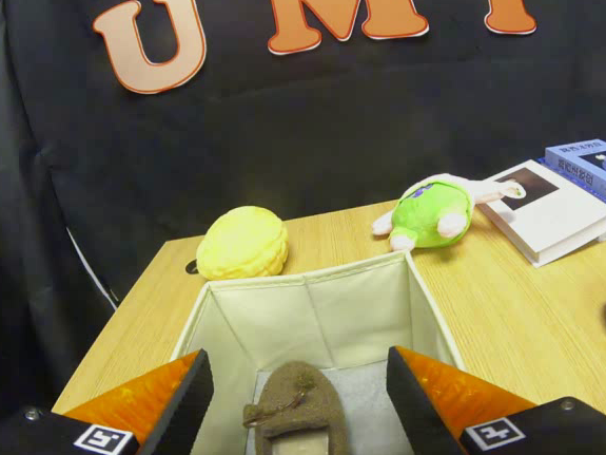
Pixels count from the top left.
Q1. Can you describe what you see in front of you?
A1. I see an open cream fabric box with a brown slipper-like item inside, with a yellow plush item, a green and white plush toy and some books behind it, and a dark backdrop with orange letters.

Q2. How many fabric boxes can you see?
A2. One fabric box

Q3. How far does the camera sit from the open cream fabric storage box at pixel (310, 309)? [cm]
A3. around 31.9 cm

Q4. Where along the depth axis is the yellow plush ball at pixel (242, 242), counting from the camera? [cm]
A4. around 51.7 cm

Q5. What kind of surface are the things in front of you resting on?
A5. A light wood-grain tabletop

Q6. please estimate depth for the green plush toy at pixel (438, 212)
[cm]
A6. around 45.9 cm

